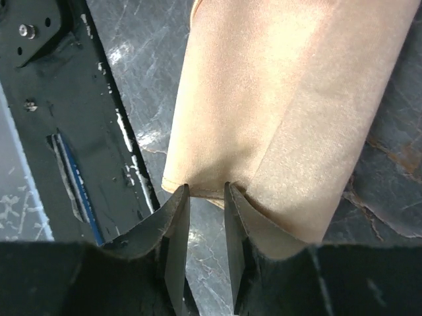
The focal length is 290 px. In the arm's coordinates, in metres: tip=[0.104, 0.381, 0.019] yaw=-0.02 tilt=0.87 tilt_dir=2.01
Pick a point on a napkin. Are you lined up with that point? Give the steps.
Napkin: at (281, 98)
Spot straight below the gripper: (209, 189)
Error right in the image ≈ 0.035 m
Error up in the image ≈ 0.047 m
Image right, in the arm's axes = (cos(yaw), sin(yaw)) = (cos(-0.02), sin(-0.02)) = (1.000, -0.020)
Image up, in the arm's axes = (-sin(yaw), cos(yaw)) = (0.020, 1.000)
Move = error right * image right + error up * image up = 0.035 * (1.000, -0.020) + 0.047 * (0.020, 1.000) = (0.036, 0.046) m
Target = tip + move = (0.104, 0.381) + (0.036, 0.046) = (0.140, 0.427) m
Distance to move = sqrt(0.036^2 + 0.046^2) = 0.058 m
Lined up (within 0.02 m)? 0.058 >= 0.02, so no
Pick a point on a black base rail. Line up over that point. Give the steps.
Black base rail: at (74, 131)
Spot straight below the gripper: (209, 189)
Error right in the image ≈ -0.117 m
Error up in the image ≈ 0.029 m
Image right, in the arm's axes = (cos(yaw), sin(yaw)) = (cos(-0.02), sin(-0.02)) = (1.000, -0.020)
Image up, in the arm's axes = (-sin(yaw), cos(yaw)) = (0.020, 1.000)
Move = error right * image right + error up * image up = -0.117 * (1.000, -0.020) + 0.029 * (0.020, 1.000) = (-0.116, 0.031) m
Target = tip + move = (0.104, 0.381) + (-0.116, 0.031) = (-0.012, 0.412) m
Distance to move = sqrt((-0.116)^2 + 0.031^2) = 0.120 m
Lined up already (within 0.02 m)? 0.120 >= 0.02, so no
